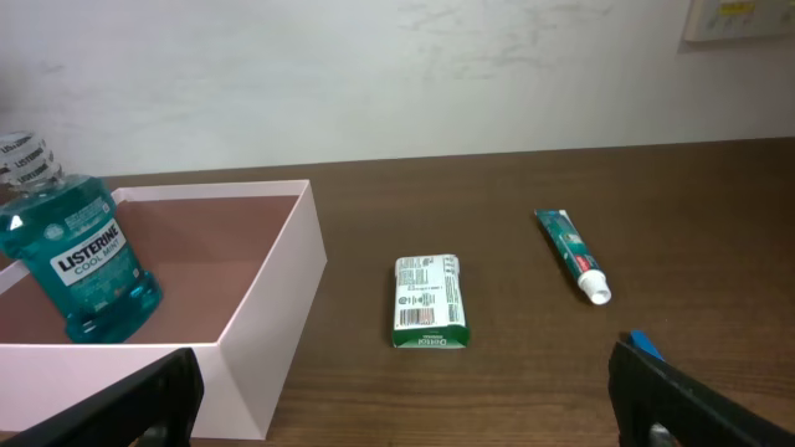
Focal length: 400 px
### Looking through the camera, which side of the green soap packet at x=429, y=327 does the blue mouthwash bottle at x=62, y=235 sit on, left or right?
left

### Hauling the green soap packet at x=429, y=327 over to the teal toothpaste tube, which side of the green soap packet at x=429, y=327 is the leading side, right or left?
right

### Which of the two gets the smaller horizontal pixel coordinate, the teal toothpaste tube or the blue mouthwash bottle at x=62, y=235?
the blue mouthwash bottle

